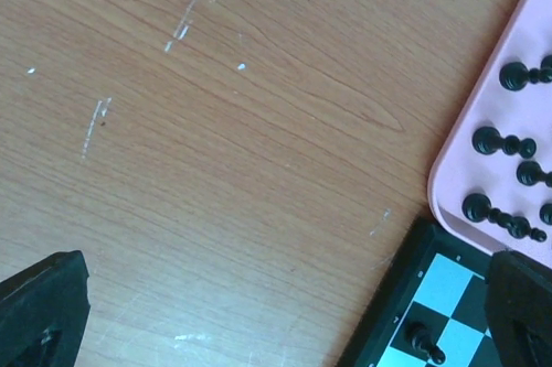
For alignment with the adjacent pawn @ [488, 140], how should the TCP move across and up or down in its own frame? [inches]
5.0 to the right / 2.0 down
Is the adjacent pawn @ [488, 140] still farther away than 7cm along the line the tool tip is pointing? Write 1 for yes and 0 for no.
1
